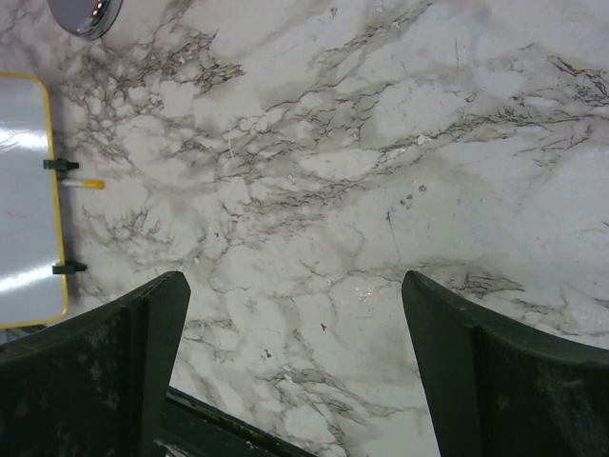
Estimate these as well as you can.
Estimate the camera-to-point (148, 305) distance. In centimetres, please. Looks like 11.2 centimetres.
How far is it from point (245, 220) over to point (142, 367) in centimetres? ~28.3 centimetres
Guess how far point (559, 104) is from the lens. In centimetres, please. About 23.9 centimetres from the camera.
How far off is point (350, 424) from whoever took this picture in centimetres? That's 34.9 centimetres.
